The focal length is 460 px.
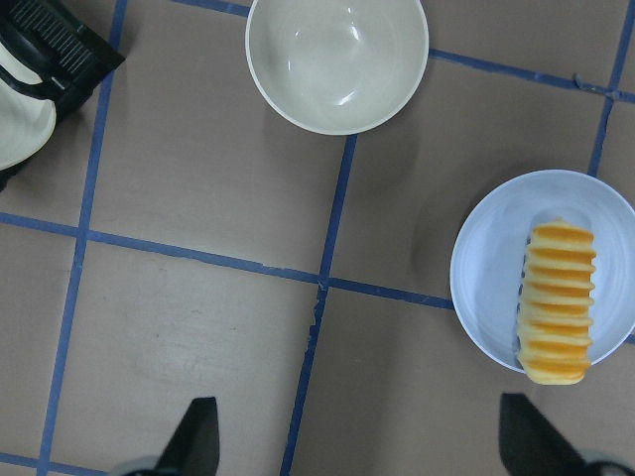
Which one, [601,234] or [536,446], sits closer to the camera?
[536,446]

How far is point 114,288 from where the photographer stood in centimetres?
45.2

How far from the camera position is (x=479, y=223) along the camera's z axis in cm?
45.3

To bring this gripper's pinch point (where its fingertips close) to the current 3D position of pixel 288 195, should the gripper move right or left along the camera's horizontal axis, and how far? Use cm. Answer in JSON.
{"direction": "left", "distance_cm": 4.4}

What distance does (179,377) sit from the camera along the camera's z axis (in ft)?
1.51

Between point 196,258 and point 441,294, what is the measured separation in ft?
0.81

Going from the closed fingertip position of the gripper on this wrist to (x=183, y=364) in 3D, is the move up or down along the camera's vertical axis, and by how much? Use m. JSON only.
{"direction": "down", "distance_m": 0.067}

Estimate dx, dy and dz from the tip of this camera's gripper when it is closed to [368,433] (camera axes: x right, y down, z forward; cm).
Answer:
(3.7, 14.2, 31.3)

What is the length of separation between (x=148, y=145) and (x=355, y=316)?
26.3cm

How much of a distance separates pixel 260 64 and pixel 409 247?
0.22m

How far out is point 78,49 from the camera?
0.41m

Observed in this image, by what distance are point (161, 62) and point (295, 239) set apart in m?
0.21

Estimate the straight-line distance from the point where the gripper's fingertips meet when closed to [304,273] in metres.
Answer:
0.30

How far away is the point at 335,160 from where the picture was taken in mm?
451

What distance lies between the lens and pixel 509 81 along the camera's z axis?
1.482 feet

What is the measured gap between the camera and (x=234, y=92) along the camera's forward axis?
0.44m

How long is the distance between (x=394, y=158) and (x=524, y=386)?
0.894 feet

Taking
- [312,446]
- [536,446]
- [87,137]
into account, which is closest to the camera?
[536,446]

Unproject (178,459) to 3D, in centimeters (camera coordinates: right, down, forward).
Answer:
(-3.4, 5.3, 11.1)

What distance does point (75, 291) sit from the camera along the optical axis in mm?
451

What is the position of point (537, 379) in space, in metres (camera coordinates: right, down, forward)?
(0.203, 0.131, 0.430)

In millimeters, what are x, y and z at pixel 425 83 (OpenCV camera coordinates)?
(102, -152, 449)

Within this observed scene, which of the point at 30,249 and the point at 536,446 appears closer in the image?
the point at 536,446

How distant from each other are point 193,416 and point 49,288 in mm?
392

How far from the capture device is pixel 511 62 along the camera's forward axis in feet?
1.48

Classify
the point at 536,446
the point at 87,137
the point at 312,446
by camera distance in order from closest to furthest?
1. the point at 536,446
2. the point at 87,137
3. the point at 312,446
